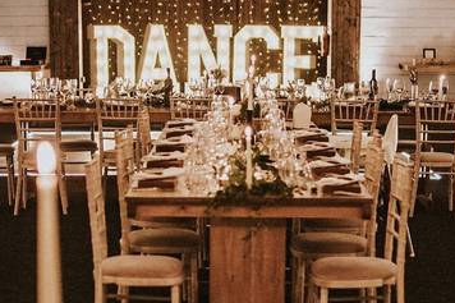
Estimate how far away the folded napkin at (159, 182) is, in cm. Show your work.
Edge pixels: (137, 183), (177, 183)
Real size ≈ 19.4 cm
Apparent size = 177 - 137 = 40 px
Focal length ≈ 1160 px
Depth = focal length × real size / apparent size = 1160 × 19.4 / 40 = 562.6 cm
